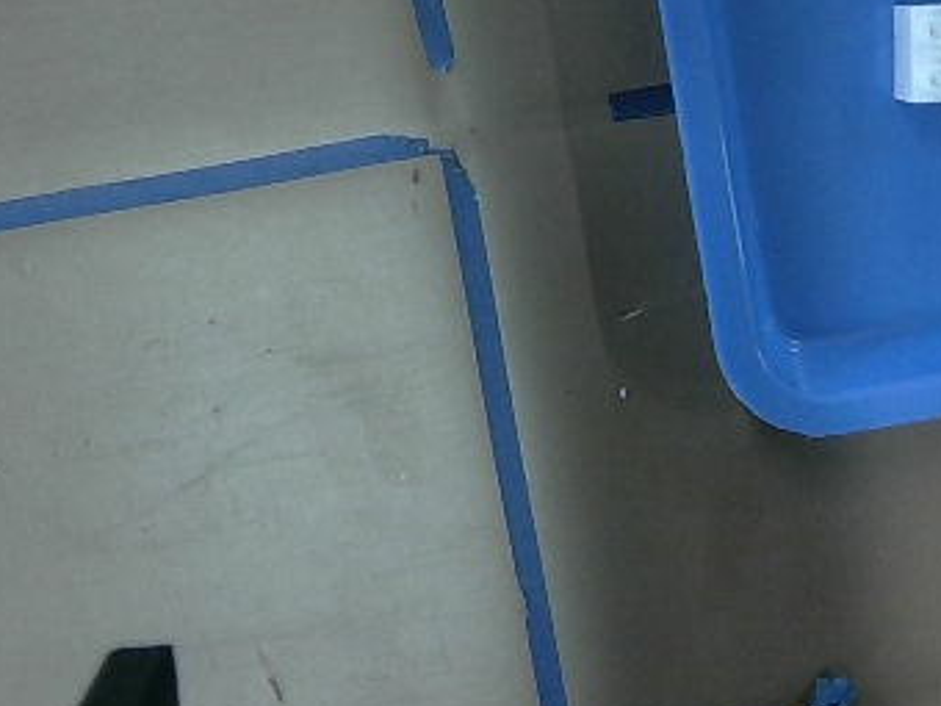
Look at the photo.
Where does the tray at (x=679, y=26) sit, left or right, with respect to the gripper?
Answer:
right
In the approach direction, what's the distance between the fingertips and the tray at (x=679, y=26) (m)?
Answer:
approximately 0.260 m
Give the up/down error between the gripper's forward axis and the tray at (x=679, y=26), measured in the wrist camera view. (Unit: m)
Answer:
0.083 m up
